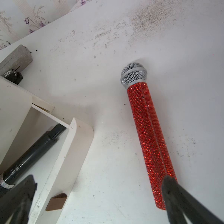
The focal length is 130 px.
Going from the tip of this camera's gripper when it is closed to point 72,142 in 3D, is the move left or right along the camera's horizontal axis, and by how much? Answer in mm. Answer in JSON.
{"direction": "left", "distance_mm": 55}

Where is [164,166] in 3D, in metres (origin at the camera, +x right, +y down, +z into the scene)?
(0.076, 0.075, 0.196)

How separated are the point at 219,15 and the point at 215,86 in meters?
0.150

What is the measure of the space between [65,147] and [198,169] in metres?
0.216

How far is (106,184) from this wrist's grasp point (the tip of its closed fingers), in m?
0.165

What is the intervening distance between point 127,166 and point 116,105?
117 millimetres

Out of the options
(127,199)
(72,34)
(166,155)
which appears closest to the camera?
(166,155)

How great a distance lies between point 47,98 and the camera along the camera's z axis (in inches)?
13.13

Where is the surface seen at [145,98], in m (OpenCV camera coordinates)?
(0.056, -0.022, 0.229)

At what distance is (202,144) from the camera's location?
226 millimetres

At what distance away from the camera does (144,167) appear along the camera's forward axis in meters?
0.235

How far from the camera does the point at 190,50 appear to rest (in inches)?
10.90

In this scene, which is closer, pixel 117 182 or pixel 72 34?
pixel 117 182

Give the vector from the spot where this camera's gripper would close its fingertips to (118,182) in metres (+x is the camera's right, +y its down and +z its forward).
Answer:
(0.023, 0.071, 0.142)

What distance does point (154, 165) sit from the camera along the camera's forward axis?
20.1 centimetres

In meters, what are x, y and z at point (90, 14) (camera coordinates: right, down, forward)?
(-0.070, -0.287, 0.387)

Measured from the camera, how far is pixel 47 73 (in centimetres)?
36.1

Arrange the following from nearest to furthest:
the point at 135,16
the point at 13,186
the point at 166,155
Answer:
the point at 166,155 → the point at 13,186 → the point at 135,16

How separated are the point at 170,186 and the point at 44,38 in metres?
0.514

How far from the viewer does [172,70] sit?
0.899 ft

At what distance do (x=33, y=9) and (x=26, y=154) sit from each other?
486mm

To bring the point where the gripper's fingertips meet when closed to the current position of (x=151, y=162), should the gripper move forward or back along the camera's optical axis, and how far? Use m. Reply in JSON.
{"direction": "forward", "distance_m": 0.110}

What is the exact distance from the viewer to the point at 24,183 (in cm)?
7.7

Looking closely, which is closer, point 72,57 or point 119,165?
point 119,165

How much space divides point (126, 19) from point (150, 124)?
0.284 m

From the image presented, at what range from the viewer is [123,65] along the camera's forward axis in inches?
12.01

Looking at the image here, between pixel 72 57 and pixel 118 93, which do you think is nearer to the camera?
pixel 118 93
